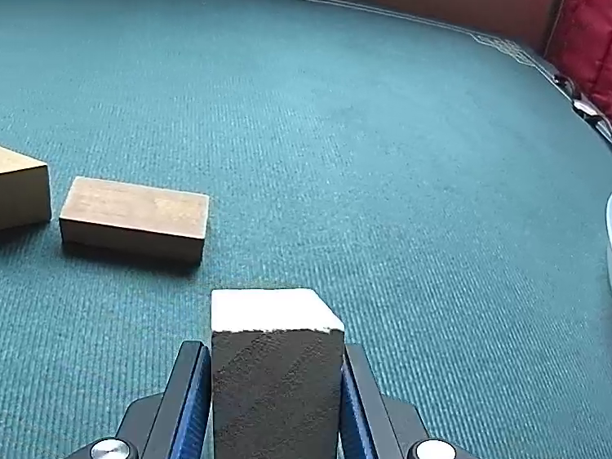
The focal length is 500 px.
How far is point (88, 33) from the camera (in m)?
0.345
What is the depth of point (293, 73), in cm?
35.3
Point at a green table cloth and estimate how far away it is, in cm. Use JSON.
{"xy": [455, 219], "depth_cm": 26.5}
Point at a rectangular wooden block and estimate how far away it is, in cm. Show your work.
Location: (134, 219)
Opposite edges: (61, 208), (206, 230)
Apparent size = sqrt((206 - 61)**2 + (230 - 208)**2) = 147 px
Actual size ~ 6.0 cm
Depth = focal length * actual size / apparent size = 500 * 6.0 / 147 = 20.4 cm
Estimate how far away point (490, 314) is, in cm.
21.6
